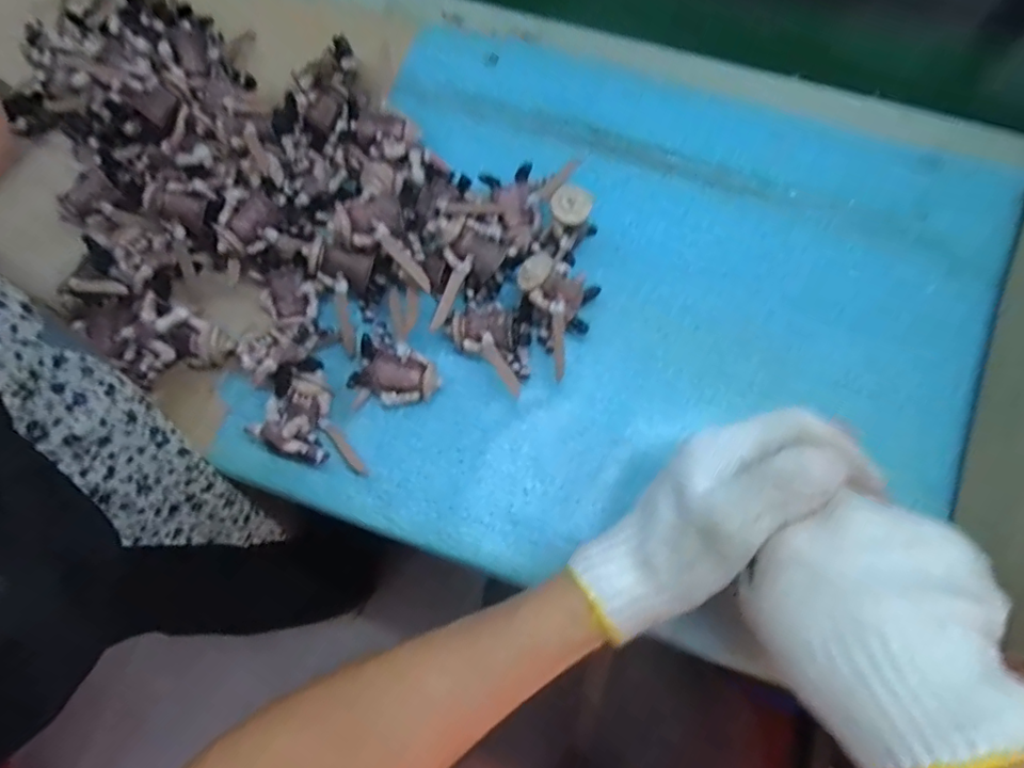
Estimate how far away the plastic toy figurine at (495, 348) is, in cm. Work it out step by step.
Opposite edges: (453, 314), (527, 375)
Real span ≈ 6.7 cm
Span in pixels = √((527 − 453)² + (375 − 314)²) = 96 px
Focal length ≈ 600 px
Depth = focal length × real span ÷ span in pixels = 600 × 6.7 ÷ 96 = 41.9 cm
